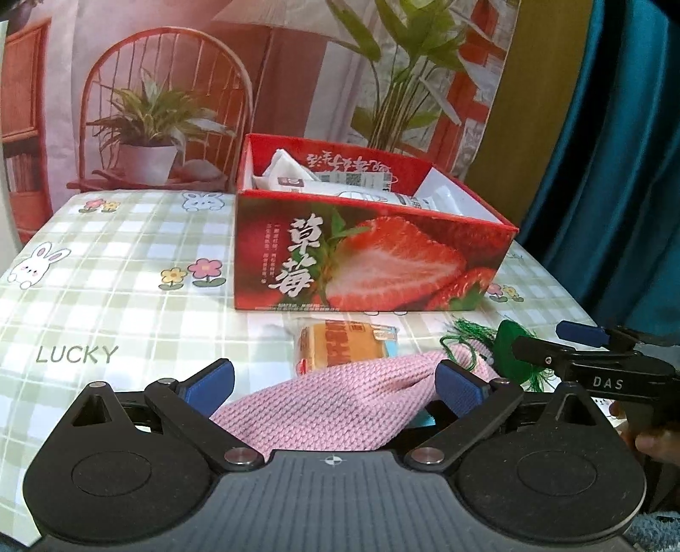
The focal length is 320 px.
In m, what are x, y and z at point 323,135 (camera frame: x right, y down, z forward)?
(-0.025, -0.307, 0.601)

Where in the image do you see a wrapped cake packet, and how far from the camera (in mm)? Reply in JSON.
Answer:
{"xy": [340, 344], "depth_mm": 239}

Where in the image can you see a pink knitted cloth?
(340, 399)

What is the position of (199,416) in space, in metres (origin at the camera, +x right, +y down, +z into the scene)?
(-0.036, 0.035, 0.071)

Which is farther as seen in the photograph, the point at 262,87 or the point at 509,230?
the point at 262,87

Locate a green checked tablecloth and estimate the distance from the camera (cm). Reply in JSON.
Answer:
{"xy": [128, 276], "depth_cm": 29.5}

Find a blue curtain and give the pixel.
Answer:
(616,170)

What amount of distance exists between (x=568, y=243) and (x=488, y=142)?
1.000 ft

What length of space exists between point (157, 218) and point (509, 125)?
772 millimetres

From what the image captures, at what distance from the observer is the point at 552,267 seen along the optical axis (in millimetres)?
628

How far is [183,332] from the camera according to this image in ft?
0.846

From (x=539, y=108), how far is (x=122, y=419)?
0.901 m

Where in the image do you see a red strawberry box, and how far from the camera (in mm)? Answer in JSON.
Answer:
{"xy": [366, 263], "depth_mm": 281}

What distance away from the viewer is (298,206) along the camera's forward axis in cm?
23.5

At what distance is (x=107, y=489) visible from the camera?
3.8 cm

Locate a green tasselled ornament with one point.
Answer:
(506,344)

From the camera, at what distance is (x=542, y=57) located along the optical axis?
0.480m

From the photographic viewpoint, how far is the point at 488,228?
287mm

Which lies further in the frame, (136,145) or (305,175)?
(136,145)

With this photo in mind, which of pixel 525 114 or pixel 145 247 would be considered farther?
pixel 525 114

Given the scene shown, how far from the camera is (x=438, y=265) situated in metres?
0.303

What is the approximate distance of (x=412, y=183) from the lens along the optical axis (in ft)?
1.596

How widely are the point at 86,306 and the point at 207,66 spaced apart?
0.479m
